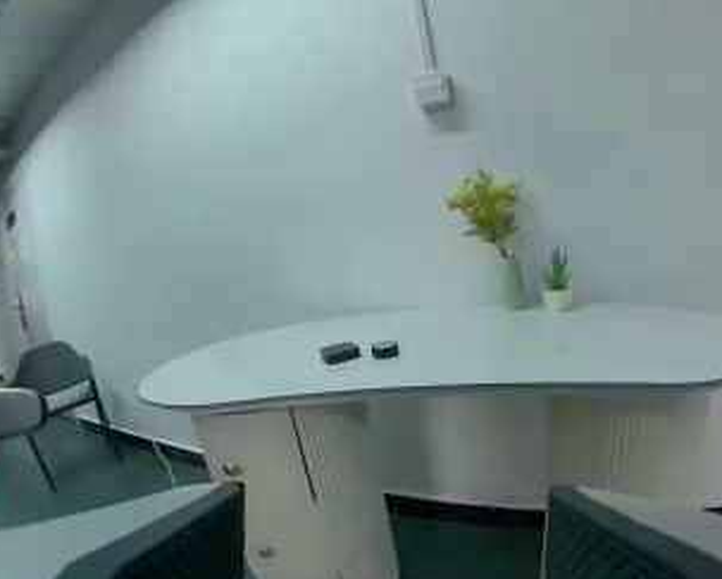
Operator: Is the spot at [101, 451] farther from the camera than the spot at [84, 113]? Answer yes or no.
Robot: Yes
Operator: Compute the depth of the spot at [122, 439] in camera coordinates.
Robot: 201.5 centimetres
Operator: I'd like the distance from the camera to the spot at [449, 244].
Robot: 91.8 centimetres
Operator: From the camera's point of view, which is nearer: the spot at [296, 337] or the spot at [434, 341]?
Robot: The spot at [434, 341]
Operator: If I'm looking through this camera, how far away is the spot at [482, 125]?
Robot: 82.8 centimetres
Operator: Give me the direct distance from the spot at [296, 337] to the spot at [101, 451].
Robot: 203.7 centimetres
